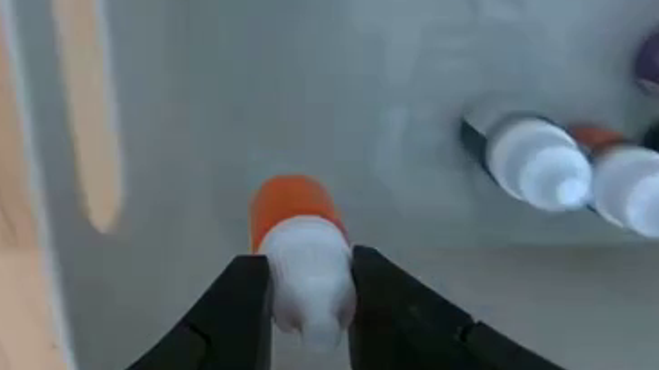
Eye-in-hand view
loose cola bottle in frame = no
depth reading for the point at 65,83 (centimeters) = 15.8
